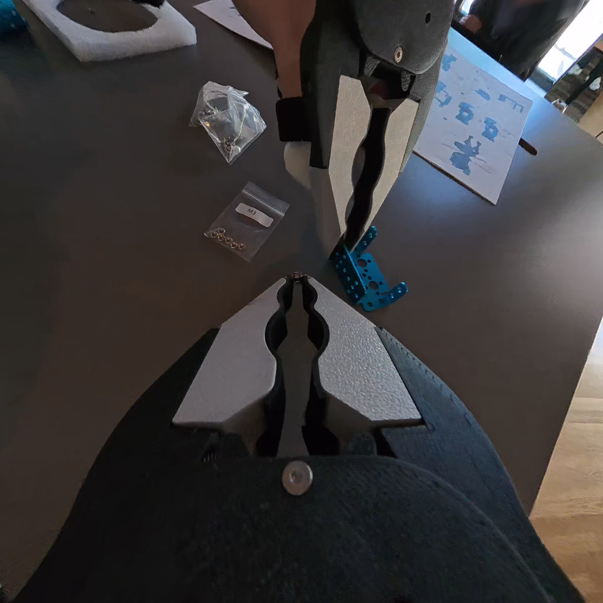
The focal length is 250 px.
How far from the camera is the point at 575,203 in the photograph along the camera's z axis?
31.5 centimetres

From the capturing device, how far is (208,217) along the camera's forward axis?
0.193 metres

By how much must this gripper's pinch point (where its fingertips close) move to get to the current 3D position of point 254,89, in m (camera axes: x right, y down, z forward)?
(-0.047, -0.207, 0.109)

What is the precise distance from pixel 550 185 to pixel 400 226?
247 millimetres

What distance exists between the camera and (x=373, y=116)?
153mm

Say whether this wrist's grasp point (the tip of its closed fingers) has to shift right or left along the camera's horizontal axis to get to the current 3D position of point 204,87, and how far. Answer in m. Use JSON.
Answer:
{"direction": "left", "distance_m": 0.089}

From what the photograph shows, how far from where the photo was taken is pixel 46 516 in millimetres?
115

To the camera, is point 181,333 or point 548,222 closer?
point 181,333

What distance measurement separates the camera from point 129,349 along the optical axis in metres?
0.148

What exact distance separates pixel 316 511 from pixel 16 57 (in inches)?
14.91

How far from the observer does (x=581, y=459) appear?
4.412 feet

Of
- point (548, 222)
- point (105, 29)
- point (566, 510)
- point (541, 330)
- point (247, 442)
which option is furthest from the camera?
point (566, 510)

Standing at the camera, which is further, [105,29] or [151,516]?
[105,29]

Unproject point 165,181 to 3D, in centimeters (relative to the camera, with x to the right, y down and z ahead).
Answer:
(-10.6, -9.3, 19.7)

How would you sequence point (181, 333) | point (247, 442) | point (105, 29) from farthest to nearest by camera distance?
point (105, 29)
point (181, 333)
point (247, 442)

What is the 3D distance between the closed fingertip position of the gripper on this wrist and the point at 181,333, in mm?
80

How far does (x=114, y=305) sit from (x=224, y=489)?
0.150 m

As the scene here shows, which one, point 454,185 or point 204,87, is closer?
point 204,87

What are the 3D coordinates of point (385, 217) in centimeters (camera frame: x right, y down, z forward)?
(7.8, -7.8, 23.5)

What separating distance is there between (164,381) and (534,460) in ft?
0.799

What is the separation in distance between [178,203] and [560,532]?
6.552 ft

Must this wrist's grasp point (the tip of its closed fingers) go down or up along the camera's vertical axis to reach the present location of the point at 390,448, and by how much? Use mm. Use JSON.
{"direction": "down", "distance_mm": 47}

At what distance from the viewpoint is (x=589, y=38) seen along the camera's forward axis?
6.497 ft

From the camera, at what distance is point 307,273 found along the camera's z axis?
19.4cm

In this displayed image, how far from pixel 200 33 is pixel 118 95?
0.139 m

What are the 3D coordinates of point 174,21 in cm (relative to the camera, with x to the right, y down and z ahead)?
(-12.8, -28.3, 25.5)

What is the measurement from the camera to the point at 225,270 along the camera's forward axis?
0.180 m
